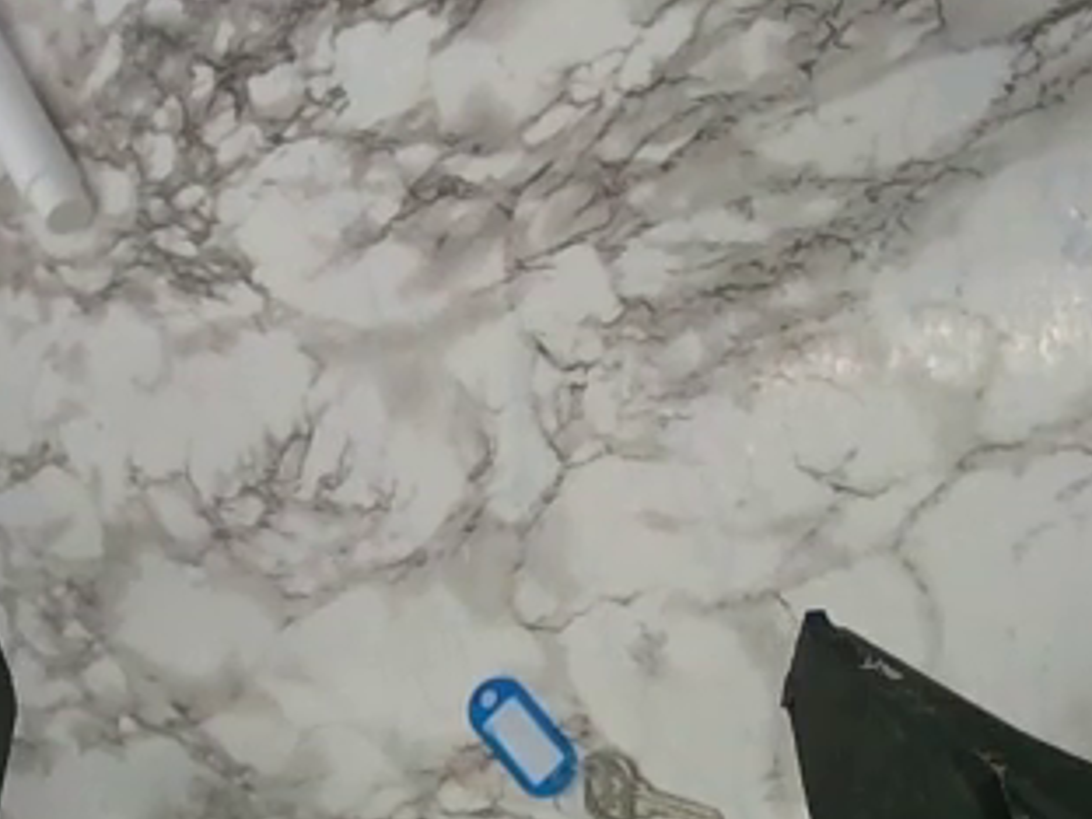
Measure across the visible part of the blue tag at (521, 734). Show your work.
Real span ≈ 4.8 cm
Edge pixels: (480, 685), (565, 787)
Apparent span = √((565 − 480)² + (787 − 685)²) = 133 px
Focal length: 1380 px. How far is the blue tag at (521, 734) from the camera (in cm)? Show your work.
Depth = focal length × real span ÷ apparent span = 1380 × 4.8 ÷ 133 = 49.8 cm
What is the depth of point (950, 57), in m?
0.359
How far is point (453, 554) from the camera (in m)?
0.506
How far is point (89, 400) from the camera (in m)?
0.697
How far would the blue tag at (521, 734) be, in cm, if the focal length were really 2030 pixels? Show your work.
Depth = focal length × real span ÷ apparent span = 2030 × 4.8 ÷ 133 = 73.3 cm
